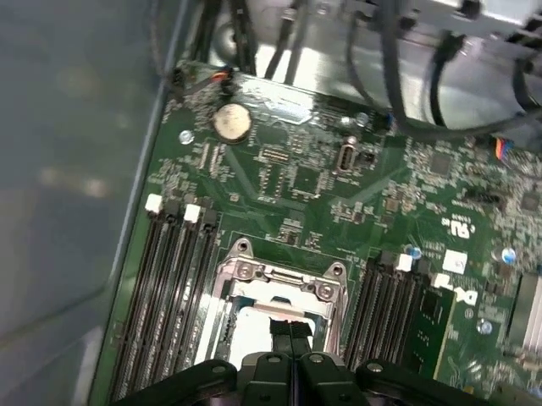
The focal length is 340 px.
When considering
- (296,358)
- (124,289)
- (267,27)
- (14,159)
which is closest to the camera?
(14,159)

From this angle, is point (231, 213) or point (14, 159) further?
point (231, 213)

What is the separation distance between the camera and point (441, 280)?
0.579 ft

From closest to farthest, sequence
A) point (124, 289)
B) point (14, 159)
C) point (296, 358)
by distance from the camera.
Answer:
1. point (14, 159)
2. point (296, 358)
3. point (124, 289)

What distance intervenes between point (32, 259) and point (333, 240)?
0.144 m

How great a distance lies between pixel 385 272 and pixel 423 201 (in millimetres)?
48

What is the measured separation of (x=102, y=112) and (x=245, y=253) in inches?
4.04

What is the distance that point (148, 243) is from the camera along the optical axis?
0.189 meters

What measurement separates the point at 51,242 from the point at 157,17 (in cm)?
10.9

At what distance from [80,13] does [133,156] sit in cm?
7.9

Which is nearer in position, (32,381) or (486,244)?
(32,381)

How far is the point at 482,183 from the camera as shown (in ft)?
0.652

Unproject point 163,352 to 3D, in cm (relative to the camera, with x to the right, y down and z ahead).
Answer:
(-6.1, 8.3, 19.1)

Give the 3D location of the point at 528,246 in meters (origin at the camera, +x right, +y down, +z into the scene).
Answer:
(0.155, 0.023, 0.199)

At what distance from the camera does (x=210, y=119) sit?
0.194m

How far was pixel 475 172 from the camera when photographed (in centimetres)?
19.9

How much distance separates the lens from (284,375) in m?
0.101

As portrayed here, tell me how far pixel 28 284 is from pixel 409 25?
0.239 m

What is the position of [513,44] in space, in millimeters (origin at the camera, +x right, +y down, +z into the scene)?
(151, -101, 206)

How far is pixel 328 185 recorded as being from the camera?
0.196 metres

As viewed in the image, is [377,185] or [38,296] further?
[377,185]

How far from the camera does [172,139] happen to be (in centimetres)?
19.3

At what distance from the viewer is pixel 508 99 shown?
213mm
